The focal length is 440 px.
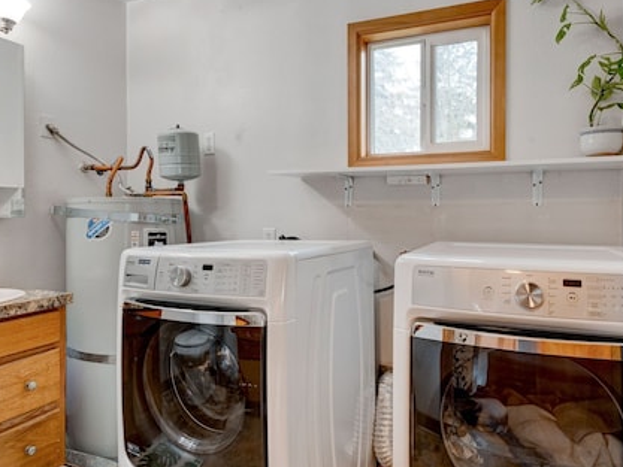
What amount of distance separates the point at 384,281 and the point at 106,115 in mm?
1892

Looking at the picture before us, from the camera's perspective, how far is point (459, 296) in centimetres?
114

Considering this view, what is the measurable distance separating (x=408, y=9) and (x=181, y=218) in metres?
1.53

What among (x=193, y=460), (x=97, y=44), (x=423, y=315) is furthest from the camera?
(x=97, y=44)

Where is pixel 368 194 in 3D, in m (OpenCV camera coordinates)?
(0.28, -0.19, 2.14)

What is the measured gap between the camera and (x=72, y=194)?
247 cm

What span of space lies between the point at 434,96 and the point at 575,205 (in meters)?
0.80

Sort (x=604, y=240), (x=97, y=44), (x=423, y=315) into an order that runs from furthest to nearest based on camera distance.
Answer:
1. (x=97, y=44)
2. (x=604, y=240)
3. (x=423, y=315)

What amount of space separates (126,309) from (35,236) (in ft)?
3.55

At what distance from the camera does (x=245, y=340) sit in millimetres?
1342

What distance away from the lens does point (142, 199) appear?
7.26 feet

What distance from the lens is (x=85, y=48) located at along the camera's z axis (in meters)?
2.53

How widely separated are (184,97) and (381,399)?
198cm

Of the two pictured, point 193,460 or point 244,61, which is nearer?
point 193,460

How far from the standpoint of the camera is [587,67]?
1722 mm

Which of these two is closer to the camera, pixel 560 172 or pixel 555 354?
pixel 555 354

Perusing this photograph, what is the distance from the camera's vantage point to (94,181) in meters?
2.59

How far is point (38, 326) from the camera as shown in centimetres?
183

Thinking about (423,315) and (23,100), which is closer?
(423,315)

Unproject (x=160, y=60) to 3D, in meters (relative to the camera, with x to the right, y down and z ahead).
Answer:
(-0.90, -1.04, 2.68)

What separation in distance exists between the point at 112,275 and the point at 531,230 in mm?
1921

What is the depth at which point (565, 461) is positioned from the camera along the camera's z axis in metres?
1.05

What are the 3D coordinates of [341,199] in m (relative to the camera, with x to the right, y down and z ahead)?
(0.15, -0.17, 2.20)
